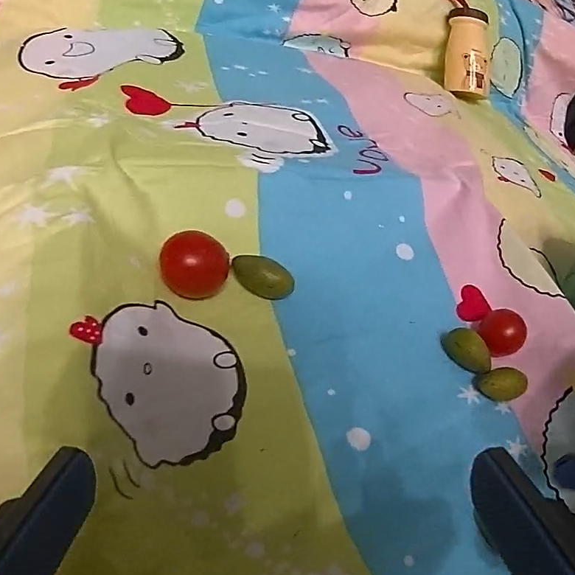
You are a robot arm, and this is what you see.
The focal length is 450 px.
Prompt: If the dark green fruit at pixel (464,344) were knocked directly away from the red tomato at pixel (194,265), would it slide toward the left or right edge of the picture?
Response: right

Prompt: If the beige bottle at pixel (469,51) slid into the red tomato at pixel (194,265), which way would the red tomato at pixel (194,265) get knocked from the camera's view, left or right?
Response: left

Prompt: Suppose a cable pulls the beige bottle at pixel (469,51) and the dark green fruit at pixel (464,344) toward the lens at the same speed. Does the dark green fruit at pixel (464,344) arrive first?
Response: yes

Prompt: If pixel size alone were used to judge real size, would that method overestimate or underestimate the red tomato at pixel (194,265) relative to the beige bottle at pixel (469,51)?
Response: overestimate

